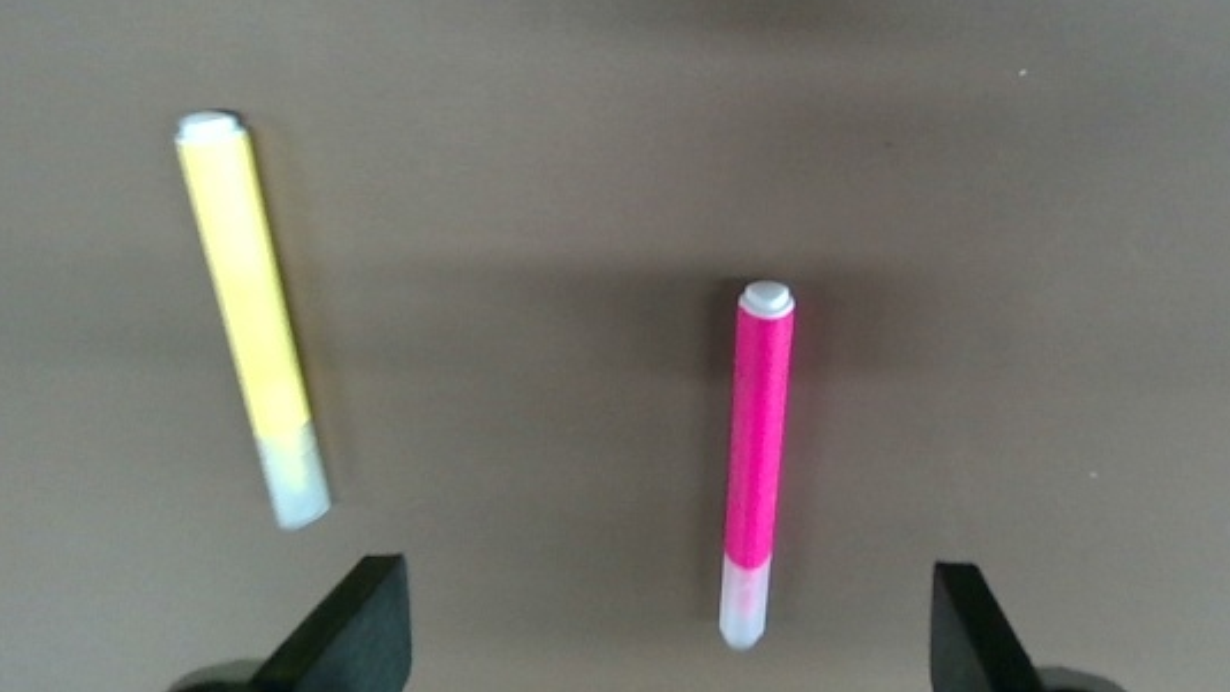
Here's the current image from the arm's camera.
(1) Suppose the picture is drawn on a screen starting at its top row. Which shows up first, the magenta pen @ x=755, y=447 or the yellow pen @ x=251, y=309?
(A) the magenta pen (B) the yellow pen
Solution: (B) the yellow pen
(2) Suppose a haze effect is added that grows stronger toward the top of the picture; which of the magenta pen @ x=755, y=447 or the yellow pen @ x=251, y=309 looks hazier?
(A) the yellow pen (B) the magenta pen
Solution: (A) the yellow pen
(3) Hauling the magenta pen @ x=755, y=447 over to the yellow pen @ x=251, y=309, which side of the magenta pen @ x=755, y=447 is the leading side, left or right?
(A) right (B) left
Solution: (B) left
(4) In the picture, if the magenta pen @ x=755, y=447 slid a little to the right, would the sideways gap between the magenta pen @ x=755, y=447 and the yellow pen @ x=251, y=309 widen?
(A) yes (B) no
Solution: (A) yes
